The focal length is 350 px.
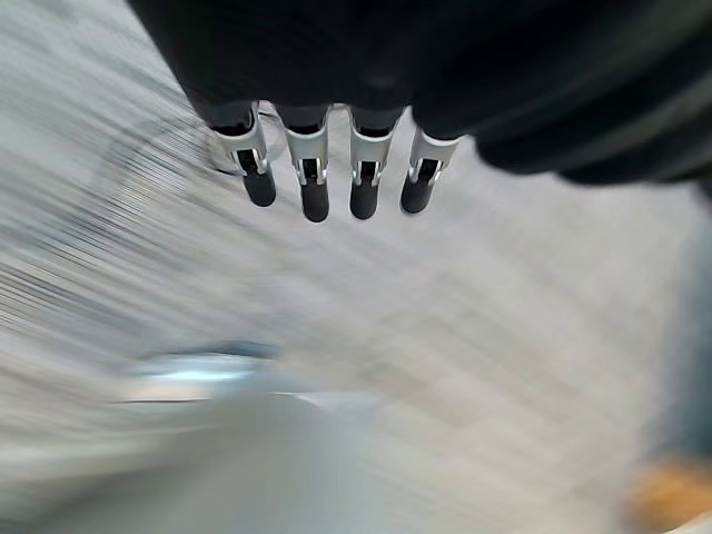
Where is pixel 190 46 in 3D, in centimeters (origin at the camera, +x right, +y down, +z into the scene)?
(-3.4, -4.8, 6.9)

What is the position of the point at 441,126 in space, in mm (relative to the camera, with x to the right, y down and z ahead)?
(17, -36, 77)

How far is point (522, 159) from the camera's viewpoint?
0.07 m

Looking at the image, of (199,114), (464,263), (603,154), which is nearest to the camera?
(603,154)

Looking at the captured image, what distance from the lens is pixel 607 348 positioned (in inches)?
37.46

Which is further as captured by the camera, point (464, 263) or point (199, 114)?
point (464, 263)

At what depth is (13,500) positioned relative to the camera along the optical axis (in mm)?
435

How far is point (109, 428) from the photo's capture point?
47.3cm

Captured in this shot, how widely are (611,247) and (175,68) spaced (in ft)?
3.93

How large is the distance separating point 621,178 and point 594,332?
1023mm

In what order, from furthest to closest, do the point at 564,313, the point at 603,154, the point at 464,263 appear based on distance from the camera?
the point at 564,313 > the point at 464,263 > the point at 603,154

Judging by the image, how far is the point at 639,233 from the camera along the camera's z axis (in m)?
1.07

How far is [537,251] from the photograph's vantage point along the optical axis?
2.822ft

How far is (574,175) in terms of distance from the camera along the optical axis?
96 millimetres

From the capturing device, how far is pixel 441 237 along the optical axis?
0.73 metres

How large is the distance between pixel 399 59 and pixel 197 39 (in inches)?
1.57

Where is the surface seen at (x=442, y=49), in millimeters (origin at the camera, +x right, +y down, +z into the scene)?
(14, -41, 60)

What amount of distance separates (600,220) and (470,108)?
3.735ft

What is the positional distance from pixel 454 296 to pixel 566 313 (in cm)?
36.3

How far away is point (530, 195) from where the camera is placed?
86.3 centimetres

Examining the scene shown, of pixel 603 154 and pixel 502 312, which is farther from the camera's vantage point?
pixel 502 312

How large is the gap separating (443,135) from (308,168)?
7.1cm

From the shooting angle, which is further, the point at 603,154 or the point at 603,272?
the point at 603,272
